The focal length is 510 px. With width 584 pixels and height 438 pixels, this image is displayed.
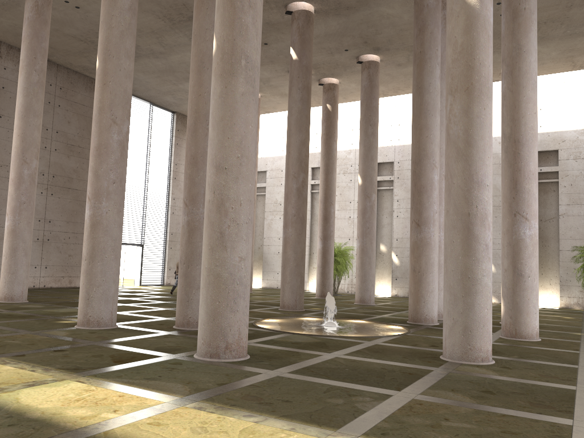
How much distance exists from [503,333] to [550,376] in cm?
441

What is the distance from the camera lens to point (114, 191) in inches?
432

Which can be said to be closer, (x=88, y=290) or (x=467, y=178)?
(x=467, y=178)

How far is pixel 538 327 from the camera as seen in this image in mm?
11546

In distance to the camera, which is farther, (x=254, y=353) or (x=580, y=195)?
(x=580, y=195)

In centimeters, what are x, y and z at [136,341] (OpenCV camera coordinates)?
(-283, 223, 918)

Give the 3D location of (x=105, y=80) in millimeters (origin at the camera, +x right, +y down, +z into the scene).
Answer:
(-4097, -3046, 11093)

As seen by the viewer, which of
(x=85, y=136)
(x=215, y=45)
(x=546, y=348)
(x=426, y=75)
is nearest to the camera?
(x=215, y=45)

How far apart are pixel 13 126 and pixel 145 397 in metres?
20.4

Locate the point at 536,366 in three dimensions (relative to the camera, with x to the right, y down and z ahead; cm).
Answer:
(401, 241, 827)

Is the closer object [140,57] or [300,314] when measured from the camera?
[300,314]

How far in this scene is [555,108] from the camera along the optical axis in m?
24.0

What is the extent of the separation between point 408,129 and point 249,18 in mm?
20591

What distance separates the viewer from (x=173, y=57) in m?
22.5

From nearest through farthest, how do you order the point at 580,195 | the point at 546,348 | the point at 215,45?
the point at 215,45
the point at 546,348
the point at 580,195

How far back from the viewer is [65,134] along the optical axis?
24.1 meters

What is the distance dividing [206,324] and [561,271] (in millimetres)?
20603

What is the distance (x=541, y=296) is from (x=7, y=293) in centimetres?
2206

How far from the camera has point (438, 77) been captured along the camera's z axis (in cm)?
1469

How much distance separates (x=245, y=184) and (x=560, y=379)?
5.48 meters

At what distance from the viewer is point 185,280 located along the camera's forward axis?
11217mm

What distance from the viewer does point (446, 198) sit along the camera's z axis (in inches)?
349

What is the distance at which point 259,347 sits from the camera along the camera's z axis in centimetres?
908
